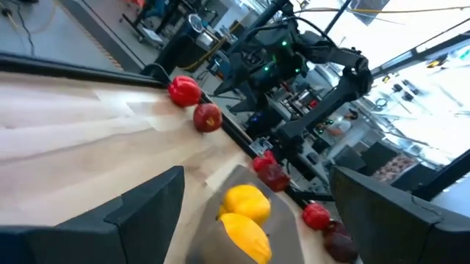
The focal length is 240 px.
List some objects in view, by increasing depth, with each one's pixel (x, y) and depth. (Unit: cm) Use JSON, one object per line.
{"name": "gray tray", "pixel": [210, 244], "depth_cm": 25.6}
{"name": "yellow lemon", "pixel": [248, 201], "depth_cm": 36.2}
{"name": "red apple", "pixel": [207, 117], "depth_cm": 59.9}
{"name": "red bell pepper", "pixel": [184, 91], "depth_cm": 63.1}
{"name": "red bell pepper", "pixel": [315, 215], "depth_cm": 67.0}

